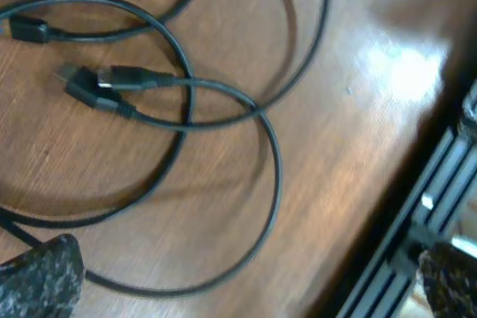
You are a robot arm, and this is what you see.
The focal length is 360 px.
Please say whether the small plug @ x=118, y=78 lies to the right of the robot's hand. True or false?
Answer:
False
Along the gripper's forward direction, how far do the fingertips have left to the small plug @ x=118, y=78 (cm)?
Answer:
14.9 cm
